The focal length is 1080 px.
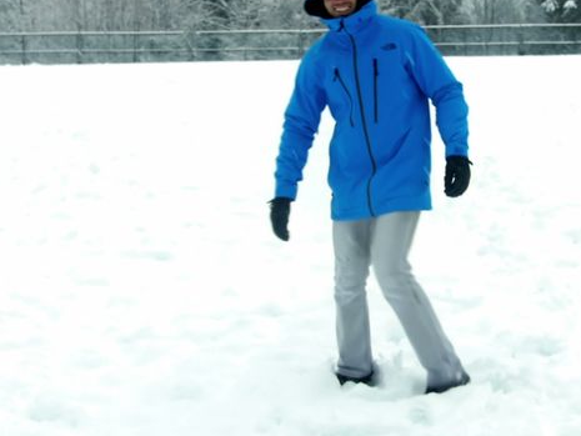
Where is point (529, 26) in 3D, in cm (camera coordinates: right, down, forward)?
(723, -582, 3226)

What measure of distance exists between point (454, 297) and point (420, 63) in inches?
88.3

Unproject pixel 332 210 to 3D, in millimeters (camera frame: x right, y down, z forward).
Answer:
(177, -31, 4493)

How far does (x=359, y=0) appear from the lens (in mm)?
4314

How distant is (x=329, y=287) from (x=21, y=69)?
47.3ft

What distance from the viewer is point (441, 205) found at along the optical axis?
8.58 meters

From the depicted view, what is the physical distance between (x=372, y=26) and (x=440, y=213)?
13.7 ft

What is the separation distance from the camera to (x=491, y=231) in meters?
7.77

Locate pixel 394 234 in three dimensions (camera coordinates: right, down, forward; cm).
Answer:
(42, 7, 441)

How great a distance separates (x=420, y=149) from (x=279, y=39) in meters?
28.1

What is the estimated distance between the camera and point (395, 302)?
176 inches

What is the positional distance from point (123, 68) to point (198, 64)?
1.82 metres

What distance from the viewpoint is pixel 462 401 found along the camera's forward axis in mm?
4503

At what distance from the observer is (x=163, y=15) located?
56425 millimetres

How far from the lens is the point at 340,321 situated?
187 inches

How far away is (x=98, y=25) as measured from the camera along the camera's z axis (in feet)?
191

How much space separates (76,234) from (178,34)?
25004 mm

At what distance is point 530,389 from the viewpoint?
464 centimetres
